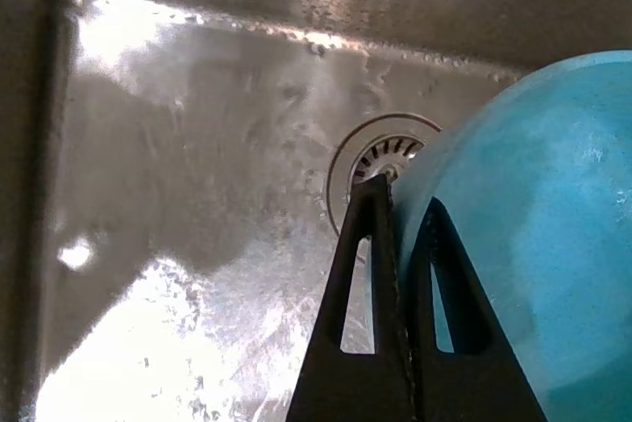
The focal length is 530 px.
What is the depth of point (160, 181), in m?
0.35
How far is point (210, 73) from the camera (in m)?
0.35
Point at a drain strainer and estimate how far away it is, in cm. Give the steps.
Location: (377, 151)
Edge pixels: (327, 198), (415, 116)
Apparent size = √((415 - 327)² + (198 - 116)²) = 120 px
Real size ≈ 9.2 cm
Depth = focal length · real size / apparent size = 530 · 9.2 / 120 = 40.6 cm
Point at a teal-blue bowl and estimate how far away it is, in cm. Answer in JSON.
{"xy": [621, 181], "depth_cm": 17.1}
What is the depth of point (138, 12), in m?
0.33
